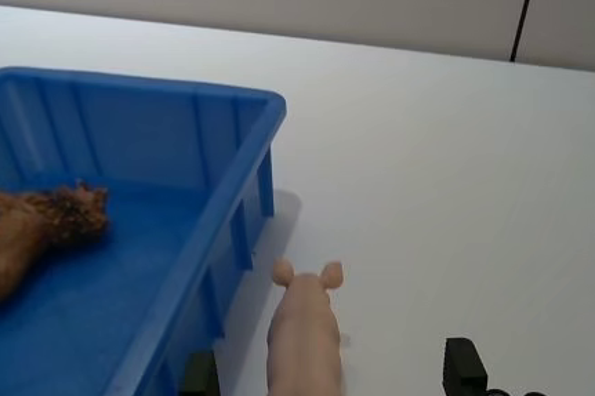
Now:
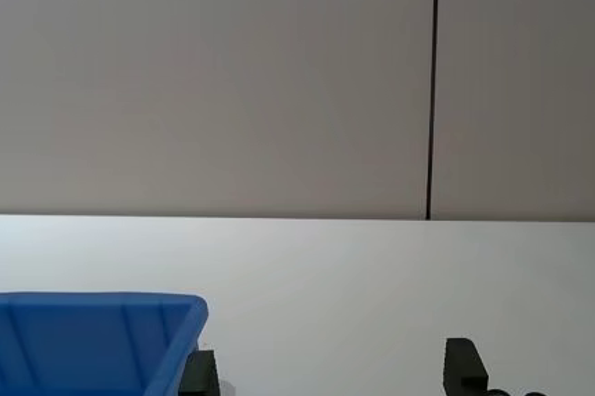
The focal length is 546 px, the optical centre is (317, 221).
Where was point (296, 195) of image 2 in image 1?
[371, 17]
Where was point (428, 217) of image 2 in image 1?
[514, 58]
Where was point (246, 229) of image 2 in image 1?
[314, 50]
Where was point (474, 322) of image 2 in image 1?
[558, 167]
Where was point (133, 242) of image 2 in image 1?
[193, 50]
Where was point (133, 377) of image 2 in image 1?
[198, 176]
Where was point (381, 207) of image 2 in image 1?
[464, 42]
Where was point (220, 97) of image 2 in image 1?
out of view
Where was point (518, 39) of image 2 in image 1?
out of view
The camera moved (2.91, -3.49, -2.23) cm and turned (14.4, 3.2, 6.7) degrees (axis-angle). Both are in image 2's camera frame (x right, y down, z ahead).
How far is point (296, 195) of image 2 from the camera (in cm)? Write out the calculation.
Same point in image 1: (371, 17)
Lens distortion: small
Without the rotation = (371, 17) rotated by (-14.4, -3.2, -6.7) degrees = (323, 160)
Parallax in y = 160 - 195 = -35 px
Pixels from centre = 160 - 221 = -61 px
Depth = (focal length * move down - pixels from centre * move ahead) / parallax = (546 * (-3.49) - (-61) * (-2.23)) / (-35) = (-1905.54 - 136.03) / (-35) = -2041.57 / (-35) = 58.3 cm
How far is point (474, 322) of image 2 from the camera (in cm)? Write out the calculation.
Same point in image 1: (558, 167)
Lens distortion: small
Without the rotation = (558, 167) rotated by (-14.4, -3.2, -6.7) degrees = (523, 279)
Parallax in x = 523 - 474 = 49 px
Pixels from centre = 523 - 317 = 206 px
Depth = (focal length * move right - pixels from centre * move ahead) / parallax = (546 * 2.91 - 206 * (-2.23)) / 49 = (1588.86 - (-459.38)) / 49 = 2048.24 / 49 = 41.8 cm
